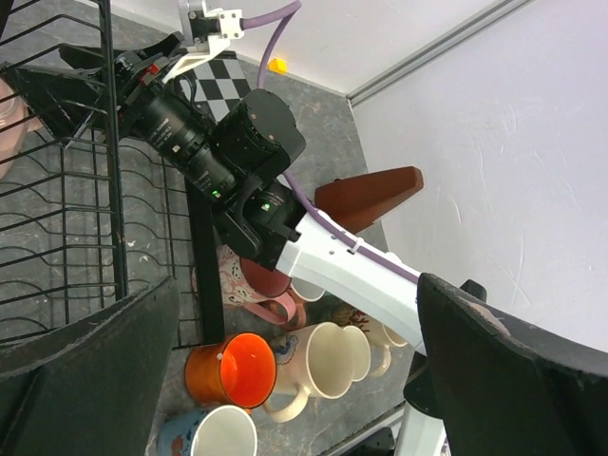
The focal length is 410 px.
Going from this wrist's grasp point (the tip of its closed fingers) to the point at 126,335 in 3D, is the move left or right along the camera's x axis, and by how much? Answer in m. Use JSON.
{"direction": "left", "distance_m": 0.041}

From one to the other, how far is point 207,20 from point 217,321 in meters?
0.34

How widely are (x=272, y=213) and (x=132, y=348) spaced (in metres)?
0.30

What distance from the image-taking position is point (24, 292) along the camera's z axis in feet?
1.35

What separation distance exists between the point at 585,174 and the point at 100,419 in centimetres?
85.7

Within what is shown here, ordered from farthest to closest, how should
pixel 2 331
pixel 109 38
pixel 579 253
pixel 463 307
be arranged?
pixel 579 253
pixel 2 331
pixel 109 38
pixel 463 307

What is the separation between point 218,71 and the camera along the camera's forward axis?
66.9 centimetres

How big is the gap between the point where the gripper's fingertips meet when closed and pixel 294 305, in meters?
0.40

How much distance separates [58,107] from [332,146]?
641 millimetres

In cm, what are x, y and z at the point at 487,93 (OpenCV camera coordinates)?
(37.9, -27.8, 84.6)

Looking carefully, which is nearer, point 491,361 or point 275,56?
point 491,361

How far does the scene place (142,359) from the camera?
111 mm

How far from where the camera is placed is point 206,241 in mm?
539

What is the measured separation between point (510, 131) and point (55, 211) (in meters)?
0.80

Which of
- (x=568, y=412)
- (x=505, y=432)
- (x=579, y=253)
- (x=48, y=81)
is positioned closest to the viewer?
(x=568, y=412)

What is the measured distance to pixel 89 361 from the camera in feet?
0.28

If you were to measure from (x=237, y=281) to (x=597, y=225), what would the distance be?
2.102 ft

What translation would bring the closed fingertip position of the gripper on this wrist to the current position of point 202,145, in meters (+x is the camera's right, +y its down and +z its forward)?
(-0.090, -0.094, 0.226)

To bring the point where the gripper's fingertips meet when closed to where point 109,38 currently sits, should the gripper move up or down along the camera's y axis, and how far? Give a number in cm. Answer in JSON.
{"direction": "up", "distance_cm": 15.7}

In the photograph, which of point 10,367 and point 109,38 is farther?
point 109,38

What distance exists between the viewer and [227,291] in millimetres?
517

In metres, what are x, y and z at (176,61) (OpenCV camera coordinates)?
(-0.107, -0.139, 0.341)

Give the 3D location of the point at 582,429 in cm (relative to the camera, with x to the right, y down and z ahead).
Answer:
(4.2, 3.0, 6.1)

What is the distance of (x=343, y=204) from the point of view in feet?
2.53

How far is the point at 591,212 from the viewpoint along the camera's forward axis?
726 mm

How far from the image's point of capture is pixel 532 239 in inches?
31.02
